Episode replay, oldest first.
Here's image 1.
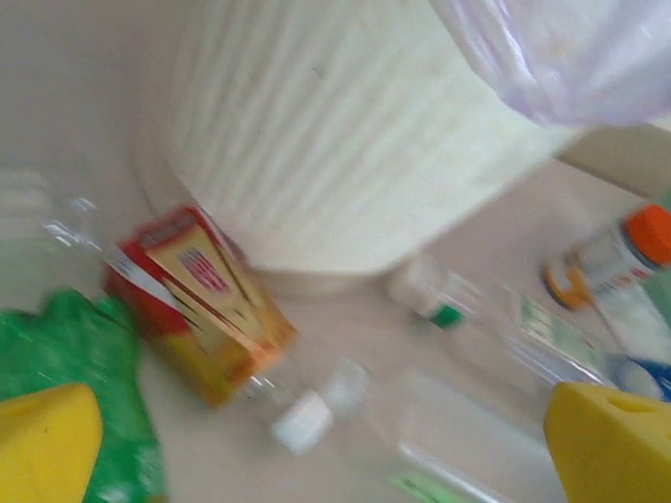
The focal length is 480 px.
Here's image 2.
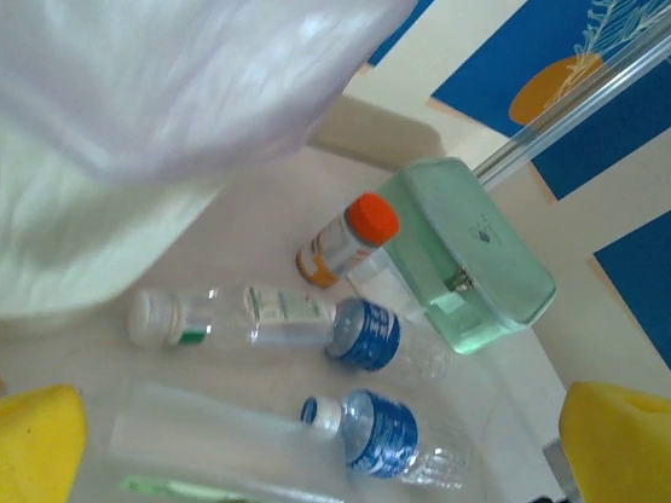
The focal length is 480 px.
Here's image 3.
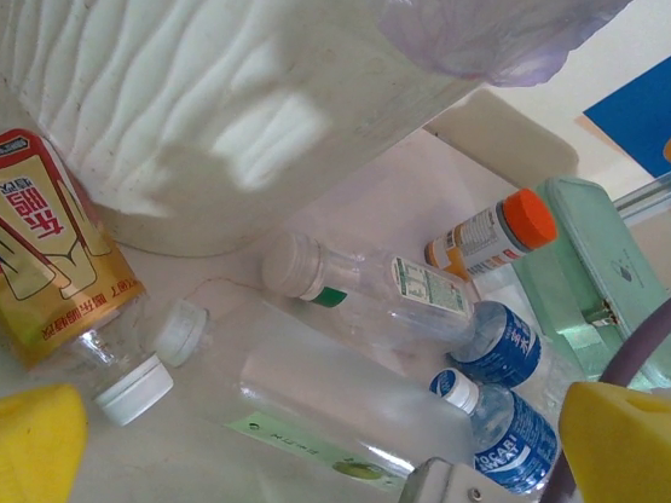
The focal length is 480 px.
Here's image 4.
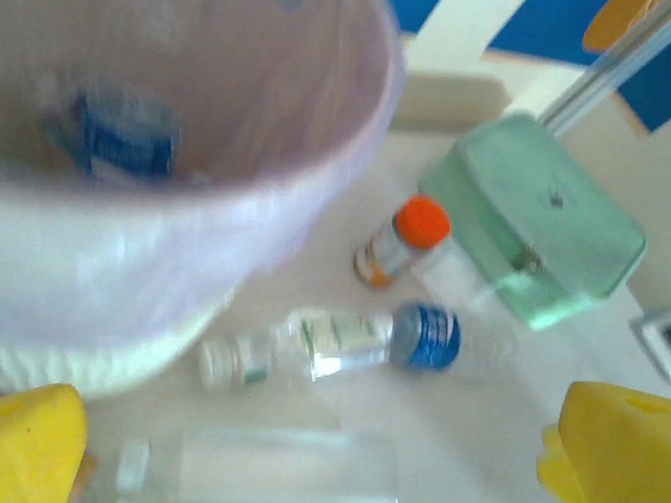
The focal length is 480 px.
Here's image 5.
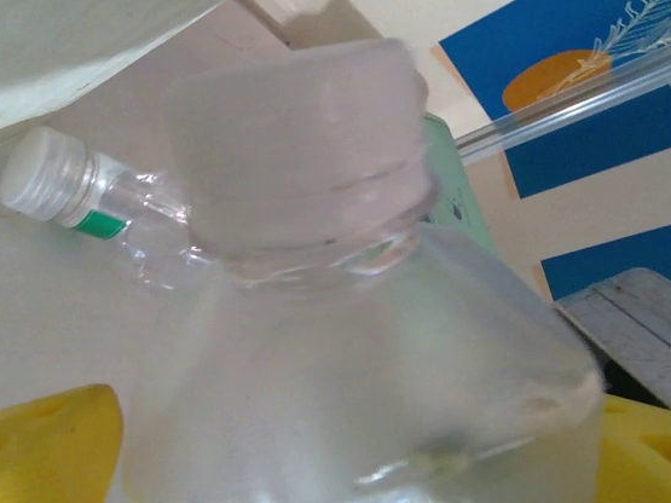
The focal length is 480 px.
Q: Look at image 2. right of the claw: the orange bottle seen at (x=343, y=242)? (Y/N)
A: Y
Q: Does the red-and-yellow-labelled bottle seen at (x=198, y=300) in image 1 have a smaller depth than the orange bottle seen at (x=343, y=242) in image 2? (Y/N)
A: Y
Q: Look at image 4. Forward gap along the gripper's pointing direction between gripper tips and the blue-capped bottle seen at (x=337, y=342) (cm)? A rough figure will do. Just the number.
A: 25
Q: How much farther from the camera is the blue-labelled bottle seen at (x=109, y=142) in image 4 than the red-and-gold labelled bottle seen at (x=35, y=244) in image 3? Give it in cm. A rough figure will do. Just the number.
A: 12
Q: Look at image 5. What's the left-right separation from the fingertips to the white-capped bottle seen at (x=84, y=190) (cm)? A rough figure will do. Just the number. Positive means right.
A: -10
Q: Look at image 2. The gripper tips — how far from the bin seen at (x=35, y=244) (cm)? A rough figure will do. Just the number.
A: 18
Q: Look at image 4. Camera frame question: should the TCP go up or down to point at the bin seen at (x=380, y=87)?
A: up
